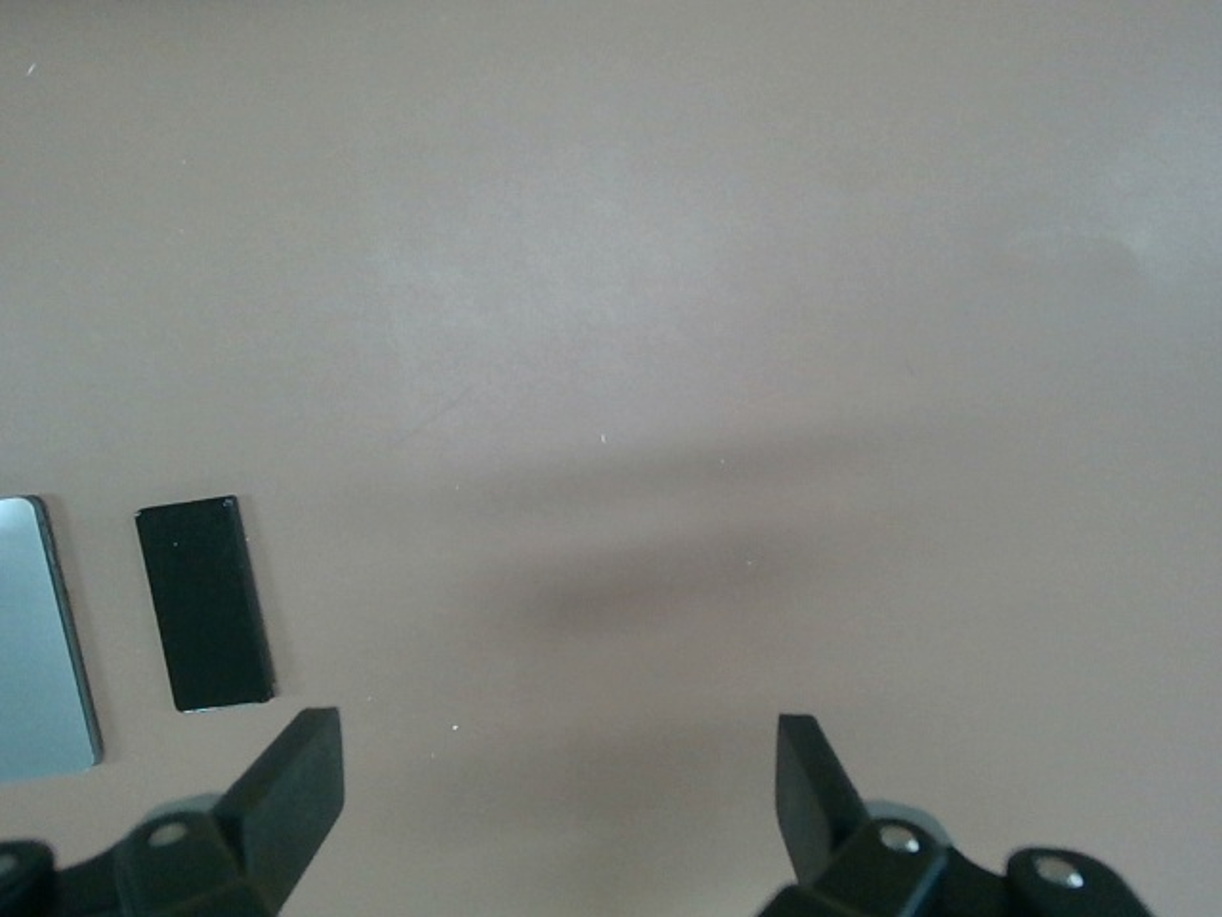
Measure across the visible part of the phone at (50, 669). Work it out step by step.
Real span ≈ 18.7 cm
Endpoints: (50, 530), (50, 774)
Apparent span = 774 − 530 = 244 px
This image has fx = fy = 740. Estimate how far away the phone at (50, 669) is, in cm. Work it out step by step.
Distance from the camera = focal length × real span / apparent span = 740 × 18.7 / 244 = 56.7 cm
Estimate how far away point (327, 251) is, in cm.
52.1
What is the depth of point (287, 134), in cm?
51.0
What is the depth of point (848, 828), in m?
0.113
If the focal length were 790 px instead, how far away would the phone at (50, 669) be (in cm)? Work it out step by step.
Distance from the camera = focal length × real span / apparent span = 790 × 18.7 / 244 = 60.5 cm
